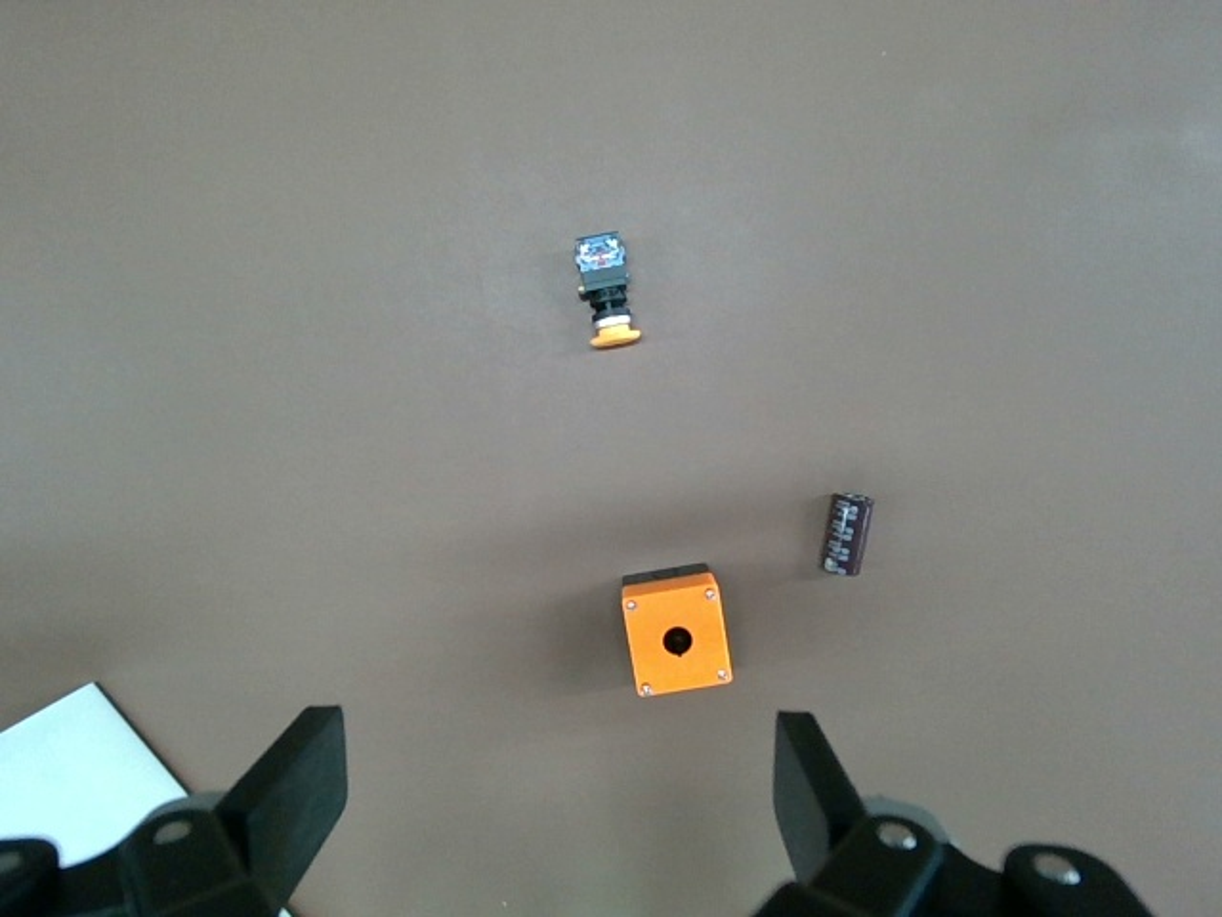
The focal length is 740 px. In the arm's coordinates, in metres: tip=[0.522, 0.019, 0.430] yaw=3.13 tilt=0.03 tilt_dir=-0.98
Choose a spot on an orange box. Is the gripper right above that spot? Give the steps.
Orange box: pixel (673, 606)
Spot straight below the gripper: (606, 486)
Error right in the image ≈ 0.050 m
Error up in the image ≈ -0.082 m
Image right, in the arm's axes = (cos(yaw), sin(yaw)) = (cos(3.13), sin(3.13)) = (-1.000, 0.012)
Image up, in the arm's axes = (-sin(yaw), cos(yaw)) = (-0.012, -1.000)
Move = error right · image right + error up · image up = 0.050 · (-1.000, 0.012) + (-0.082) · (-0.012, -1.000) = (-0.049, 0.083) m
New position = tip + move = (0.522, 0.019) + (-0.049, 0.083) = (0.473, 0.102) m
Distance to move = √((-0.049)² + 0.083²) = 0.096 m
Lined up (within 0.02 m)? 0.096 ≥ 0.02, so no
